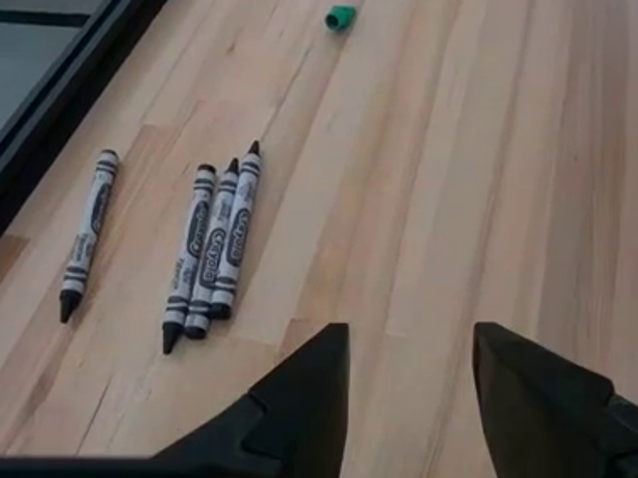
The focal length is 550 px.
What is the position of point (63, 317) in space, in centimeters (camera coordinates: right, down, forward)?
(-10.4, 3.2, 23.1)

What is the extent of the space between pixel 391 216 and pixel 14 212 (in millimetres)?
184

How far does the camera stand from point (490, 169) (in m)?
0.234

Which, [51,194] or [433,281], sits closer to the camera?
[433,281]

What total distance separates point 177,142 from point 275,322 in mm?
120

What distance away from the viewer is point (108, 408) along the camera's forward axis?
0.209m

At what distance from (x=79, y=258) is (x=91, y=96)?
11.3 cm

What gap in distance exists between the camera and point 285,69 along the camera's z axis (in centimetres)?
30.0

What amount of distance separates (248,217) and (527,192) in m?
0.120

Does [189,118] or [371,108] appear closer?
[371,108]

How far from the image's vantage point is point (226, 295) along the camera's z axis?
0.719 feet

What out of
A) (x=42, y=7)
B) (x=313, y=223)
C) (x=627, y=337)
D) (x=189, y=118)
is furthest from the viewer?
(x=42, y=7)

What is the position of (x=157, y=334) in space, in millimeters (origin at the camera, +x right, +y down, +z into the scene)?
(-64, 38, 223)

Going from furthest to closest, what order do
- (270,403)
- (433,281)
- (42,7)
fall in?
(42,7) → (433,281) → (270,403)

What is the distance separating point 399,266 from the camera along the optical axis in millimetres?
216

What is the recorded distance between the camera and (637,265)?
7.65 inches

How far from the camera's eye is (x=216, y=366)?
0.209 meters

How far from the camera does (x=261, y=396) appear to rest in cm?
7.3

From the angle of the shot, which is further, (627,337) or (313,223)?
(313,223)

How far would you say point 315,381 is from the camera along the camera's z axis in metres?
0.076

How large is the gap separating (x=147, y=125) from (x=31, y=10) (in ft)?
7.277

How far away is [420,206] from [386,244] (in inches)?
0.93

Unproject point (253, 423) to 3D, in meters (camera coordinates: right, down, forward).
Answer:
(-0.008, 0.022, 0.065)
